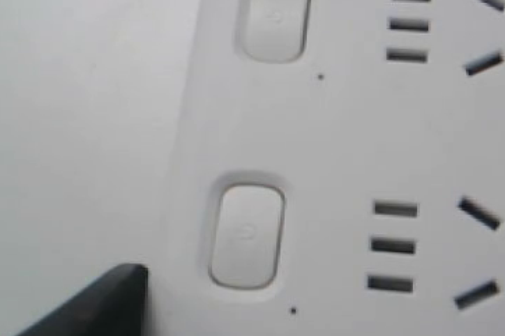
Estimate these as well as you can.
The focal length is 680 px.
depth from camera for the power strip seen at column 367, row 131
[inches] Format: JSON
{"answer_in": 4.4}

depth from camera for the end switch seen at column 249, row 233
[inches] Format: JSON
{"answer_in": 4.2}

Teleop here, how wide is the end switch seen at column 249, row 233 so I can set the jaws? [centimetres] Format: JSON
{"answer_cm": 1.0}

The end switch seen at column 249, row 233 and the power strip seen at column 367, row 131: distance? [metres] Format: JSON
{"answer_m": 0.025}

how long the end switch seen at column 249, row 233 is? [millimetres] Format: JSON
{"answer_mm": 16}

